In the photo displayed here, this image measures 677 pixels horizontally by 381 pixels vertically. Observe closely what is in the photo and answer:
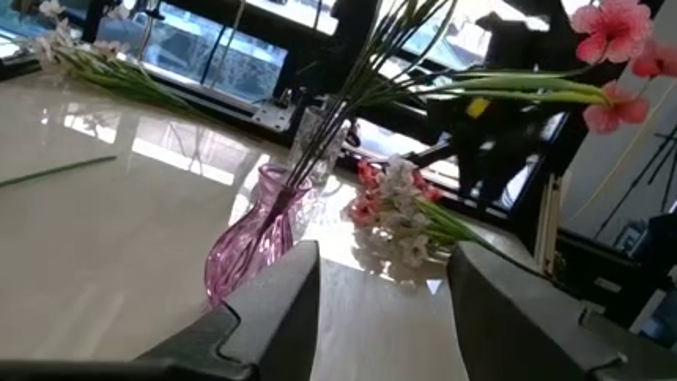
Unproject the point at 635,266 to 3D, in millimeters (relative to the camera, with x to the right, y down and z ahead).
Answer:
(485, 124, 839)

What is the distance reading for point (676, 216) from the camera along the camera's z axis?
2.696ft

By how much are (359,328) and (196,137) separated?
0.368 m

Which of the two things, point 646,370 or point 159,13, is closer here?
point 646,370

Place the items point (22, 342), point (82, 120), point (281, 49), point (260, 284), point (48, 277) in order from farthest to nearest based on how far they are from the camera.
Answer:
1. point (281, 49)
2. point (82, 120)
3. point (48, 277)
4. point (22, 342)
5. point (260, 284)

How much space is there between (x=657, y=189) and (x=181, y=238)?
397.9 centimetres

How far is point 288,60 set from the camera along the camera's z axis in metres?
1.098

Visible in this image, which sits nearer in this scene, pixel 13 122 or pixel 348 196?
pixel 13 122

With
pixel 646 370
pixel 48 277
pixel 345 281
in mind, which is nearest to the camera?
pixel 646 370

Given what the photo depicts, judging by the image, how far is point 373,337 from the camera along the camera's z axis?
1.414ft

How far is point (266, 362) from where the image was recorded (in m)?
0.062

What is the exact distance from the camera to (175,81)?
0.808 meters

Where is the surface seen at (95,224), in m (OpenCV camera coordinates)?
(-0.199, 0.028, 0.413)

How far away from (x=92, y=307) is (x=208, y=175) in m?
0.268

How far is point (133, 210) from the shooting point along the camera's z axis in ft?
1.487

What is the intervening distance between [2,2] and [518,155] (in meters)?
3.593

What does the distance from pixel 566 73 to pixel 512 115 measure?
0.070m

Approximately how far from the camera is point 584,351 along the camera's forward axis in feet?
0.204

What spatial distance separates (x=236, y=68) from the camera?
3.669ft

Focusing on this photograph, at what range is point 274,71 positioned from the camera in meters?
1.112

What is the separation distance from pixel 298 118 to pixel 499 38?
33.9 centimetres

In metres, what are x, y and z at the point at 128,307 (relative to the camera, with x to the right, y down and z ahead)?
(-0.143, 0.079, 0.345)
